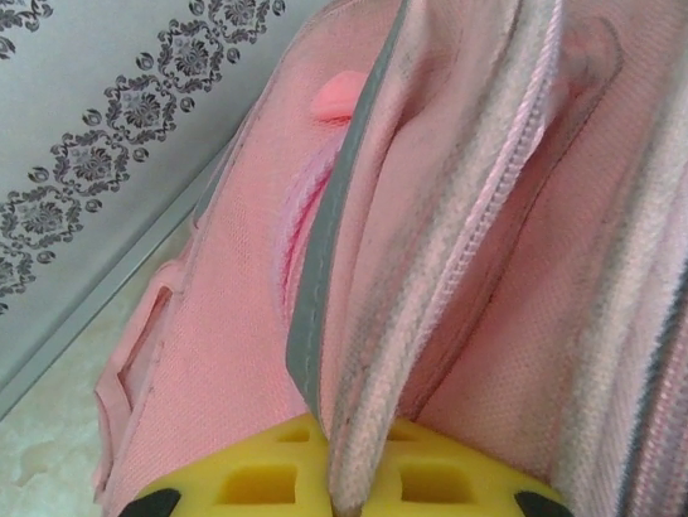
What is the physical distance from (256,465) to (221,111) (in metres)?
0.431

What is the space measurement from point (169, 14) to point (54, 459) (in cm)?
36.9

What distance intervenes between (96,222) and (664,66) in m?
0.447

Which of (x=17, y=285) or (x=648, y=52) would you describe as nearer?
(x=648, y=52)

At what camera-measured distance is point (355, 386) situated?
6.6 cm

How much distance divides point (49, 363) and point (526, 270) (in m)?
0.476

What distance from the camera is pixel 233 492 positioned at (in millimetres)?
69

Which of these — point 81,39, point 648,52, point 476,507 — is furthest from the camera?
point 81,39

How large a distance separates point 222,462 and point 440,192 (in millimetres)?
49

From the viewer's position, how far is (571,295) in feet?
0.242

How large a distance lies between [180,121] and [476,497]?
43.2 centimetres

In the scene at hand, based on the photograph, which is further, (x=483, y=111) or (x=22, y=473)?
(x=22, y=473)

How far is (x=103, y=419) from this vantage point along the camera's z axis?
391mm

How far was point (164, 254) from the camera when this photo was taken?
0.446 metres

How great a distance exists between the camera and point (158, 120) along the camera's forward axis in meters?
0.418

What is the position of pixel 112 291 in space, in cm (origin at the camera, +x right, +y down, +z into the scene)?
(-21.1, 3.0, 45.0)

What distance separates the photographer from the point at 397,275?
2.66 inches

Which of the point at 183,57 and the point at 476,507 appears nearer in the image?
the point at 476,507

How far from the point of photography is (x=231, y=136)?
1.575ft

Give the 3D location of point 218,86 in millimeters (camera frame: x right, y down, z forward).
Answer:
(-112, -153, 439)

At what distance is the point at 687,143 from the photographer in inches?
2.77

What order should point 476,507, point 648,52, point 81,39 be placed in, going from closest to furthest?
point 476,507 → point 648,52 → point 81,39

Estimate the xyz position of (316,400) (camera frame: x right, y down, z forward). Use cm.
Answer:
(-0.4, 2.3, 8.1)
